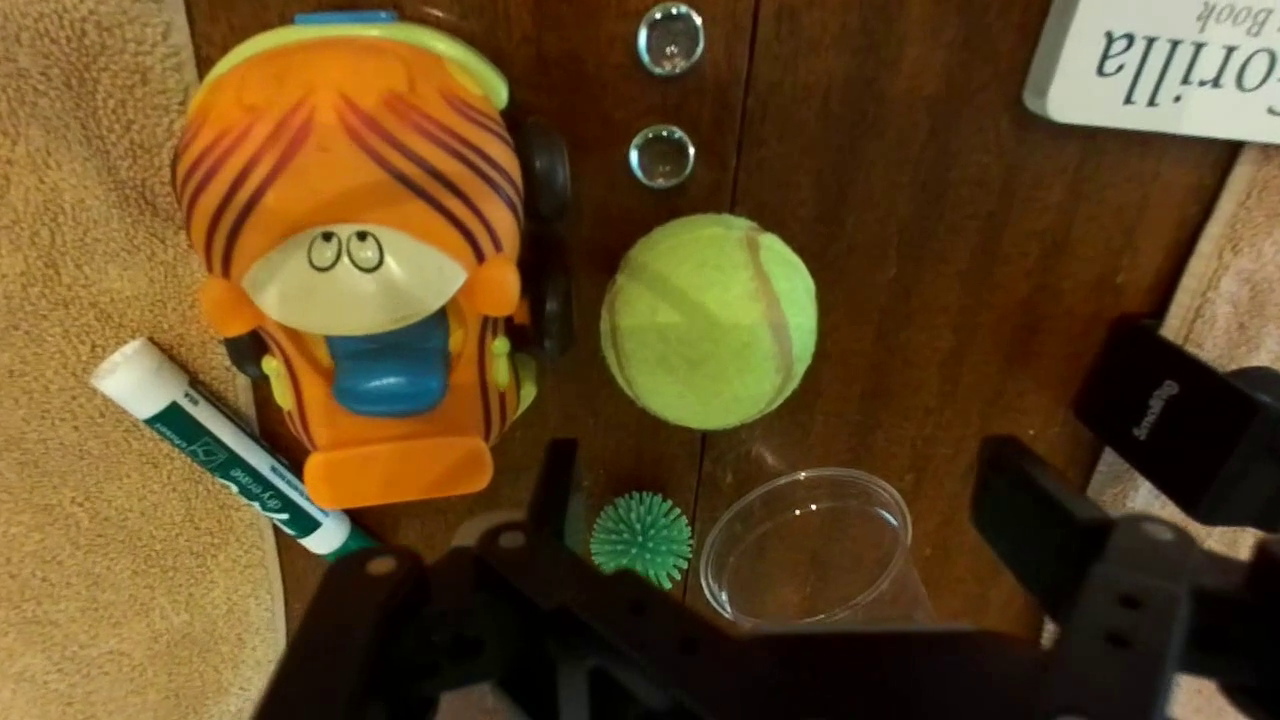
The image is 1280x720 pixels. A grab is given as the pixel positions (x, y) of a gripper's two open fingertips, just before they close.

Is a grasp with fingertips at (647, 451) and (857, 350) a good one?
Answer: No

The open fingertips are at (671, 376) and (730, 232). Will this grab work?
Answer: No

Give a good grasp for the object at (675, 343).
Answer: [[576, 376], [827, 233]]

